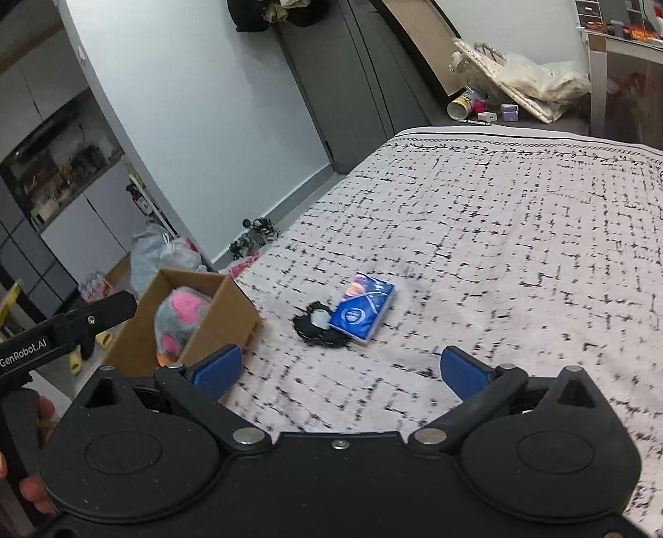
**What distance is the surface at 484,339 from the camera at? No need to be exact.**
The estimated depth of the surface at 484,339 from the camera is 26 centimetres.

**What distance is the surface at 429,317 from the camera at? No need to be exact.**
The estimated depth of the surface at 429,317 from the camera is 32 centimetres.

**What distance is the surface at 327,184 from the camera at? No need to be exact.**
The estimated depth of the surface at 327,184 from the camera is 174 centimetres.

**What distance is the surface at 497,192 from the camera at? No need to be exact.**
The estimated depth of the surface at 497,192 from the camera is 43 centimetres.

